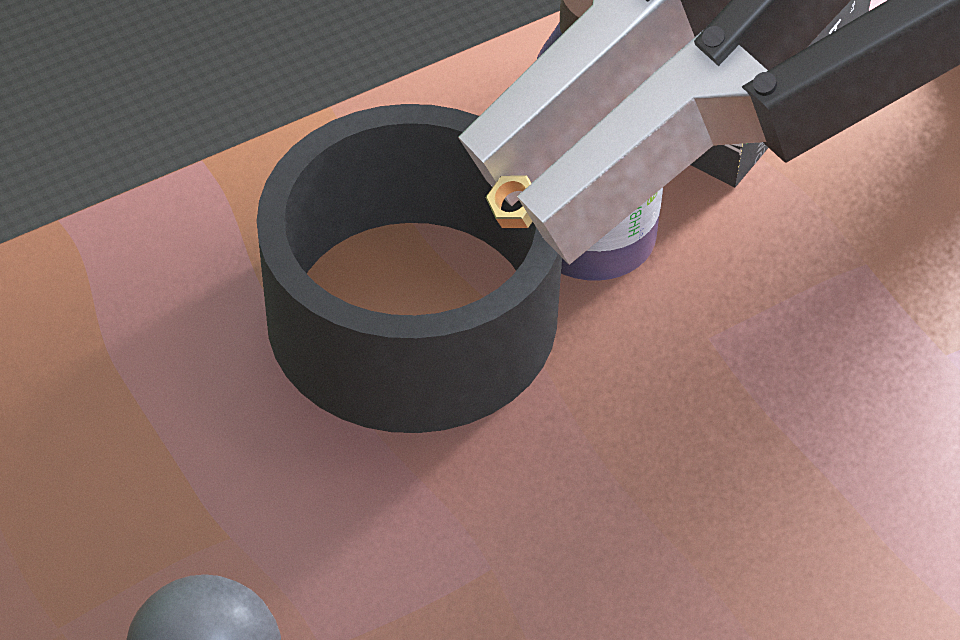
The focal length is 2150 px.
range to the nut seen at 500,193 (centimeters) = 44
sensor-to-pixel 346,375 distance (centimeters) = 64
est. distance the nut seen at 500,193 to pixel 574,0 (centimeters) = 19
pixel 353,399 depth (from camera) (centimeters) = 65
